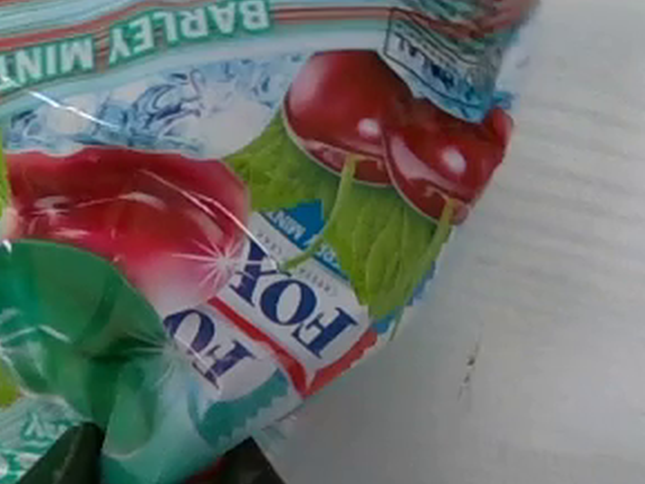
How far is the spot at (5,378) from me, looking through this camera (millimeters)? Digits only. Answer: 128
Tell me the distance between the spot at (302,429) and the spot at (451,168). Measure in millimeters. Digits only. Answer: 61
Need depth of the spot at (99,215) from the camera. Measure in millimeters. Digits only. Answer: 119
